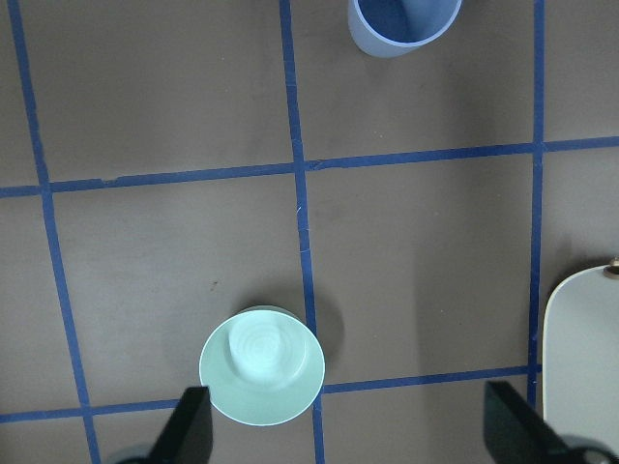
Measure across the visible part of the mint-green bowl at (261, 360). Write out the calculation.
Real size ≈ 11.6 cm
Edges: (235, 315), (290, 419)
Size in pixels = √((290 - 235)² + (419 - 315)²) = 118 px
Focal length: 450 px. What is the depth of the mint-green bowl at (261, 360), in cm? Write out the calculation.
Distance from the camera = focal length × real size / size in pixels = 450 × 11.6 / 118 = 44.2 cm
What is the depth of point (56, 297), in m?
0.450
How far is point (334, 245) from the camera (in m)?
0.451
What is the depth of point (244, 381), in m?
0.471
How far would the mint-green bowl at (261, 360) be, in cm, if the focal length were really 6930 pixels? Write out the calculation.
Distance from the camera = focal length × real size / size in pixels = 6930 × 11.6 / 118 = 681.3 cm
